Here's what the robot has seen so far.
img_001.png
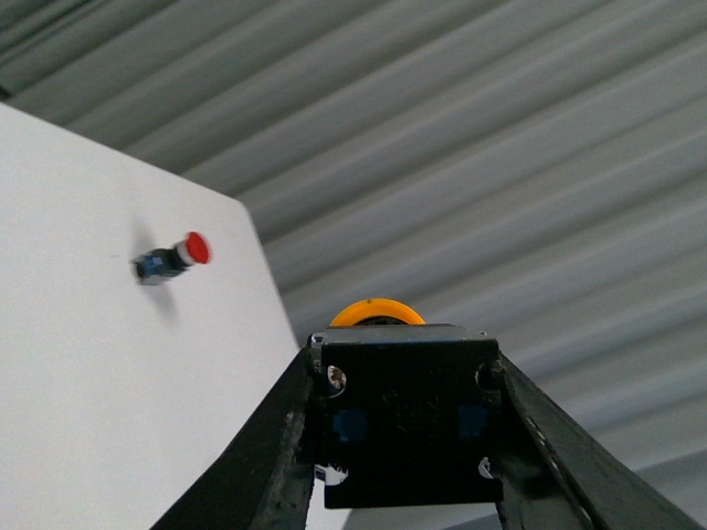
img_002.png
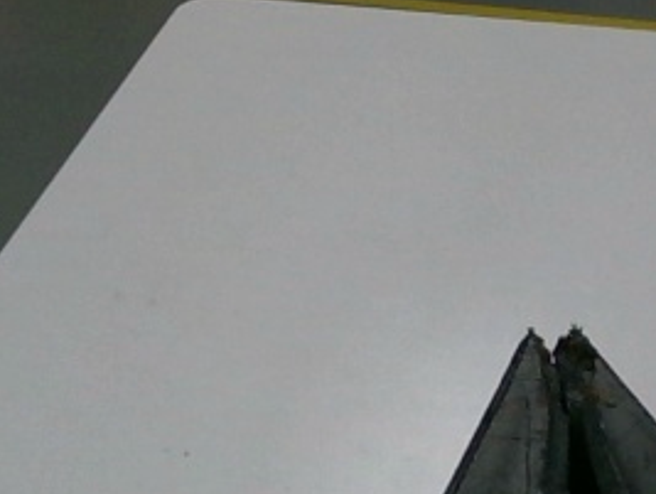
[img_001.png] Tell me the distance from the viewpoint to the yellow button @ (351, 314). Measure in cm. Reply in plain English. The z-distance from the camera to the yellow button @ (351, 314) is 11.7 centimeters.
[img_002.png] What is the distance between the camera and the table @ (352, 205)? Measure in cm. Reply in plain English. Seen from the camera, the table @ (352, 205) lies at a depth of 51.0 centimeters.
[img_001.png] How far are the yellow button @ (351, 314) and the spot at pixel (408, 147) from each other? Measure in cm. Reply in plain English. The estimated distance from the spot at pixel (408, 147) to the yellow button @ (351, 314) is 89.7 centimeters.
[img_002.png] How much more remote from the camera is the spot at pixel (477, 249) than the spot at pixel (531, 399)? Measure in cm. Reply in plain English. Depth-wise, the spot at pixel (477, 249) exceeds the spot at pixel (531, 399) by 39.1 centimeters.
